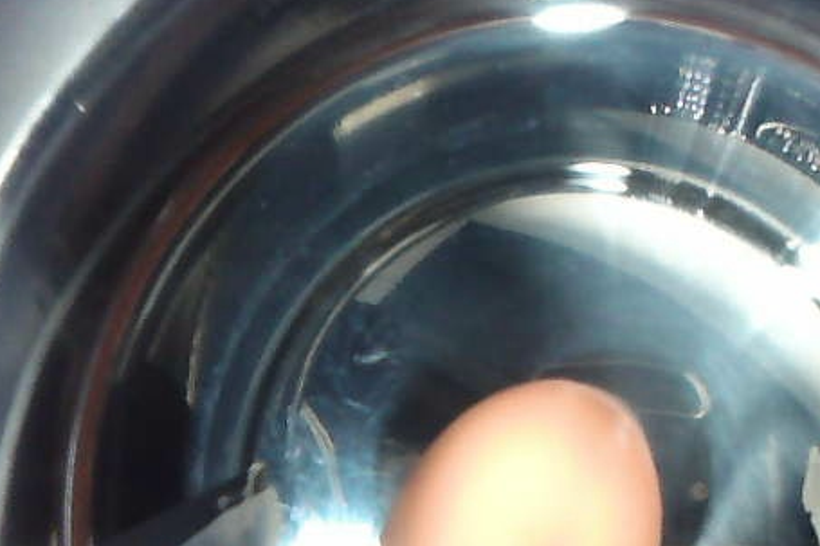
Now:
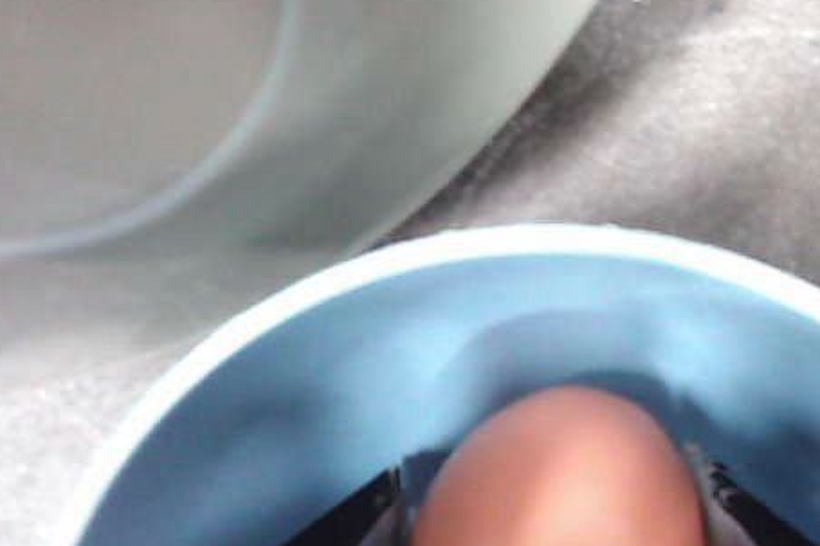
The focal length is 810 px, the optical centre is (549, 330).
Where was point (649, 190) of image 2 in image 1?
out of view
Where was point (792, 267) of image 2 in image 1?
out of view
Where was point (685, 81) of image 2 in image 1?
out of view
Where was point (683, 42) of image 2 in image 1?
out of view
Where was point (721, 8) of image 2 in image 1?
out of view
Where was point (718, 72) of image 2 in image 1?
out of view
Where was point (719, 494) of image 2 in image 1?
on the gripper
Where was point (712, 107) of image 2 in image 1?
out of view
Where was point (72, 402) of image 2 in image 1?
out of view
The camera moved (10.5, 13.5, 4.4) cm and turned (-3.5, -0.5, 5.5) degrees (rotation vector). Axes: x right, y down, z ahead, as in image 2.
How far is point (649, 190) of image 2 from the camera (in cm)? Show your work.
Same point in image 1: out of view, so can't triangulate
Depth: about 14.1 cm
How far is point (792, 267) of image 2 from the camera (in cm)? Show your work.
Same point in image 1: out of view, so can't triangulate
Depth: about 13.9 cm
